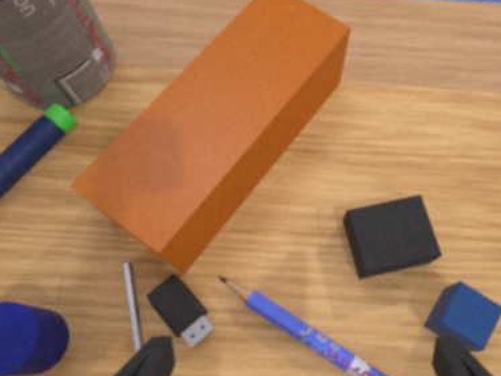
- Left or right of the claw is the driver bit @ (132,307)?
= left
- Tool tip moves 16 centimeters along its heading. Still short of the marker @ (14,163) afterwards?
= No.
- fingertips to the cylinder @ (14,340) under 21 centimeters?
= Yes.
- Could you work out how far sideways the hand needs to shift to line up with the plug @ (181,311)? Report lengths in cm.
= left: 6.0
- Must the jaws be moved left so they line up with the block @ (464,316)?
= No.
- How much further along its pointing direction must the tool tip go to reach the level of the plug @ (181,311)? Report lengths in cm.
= 8.2
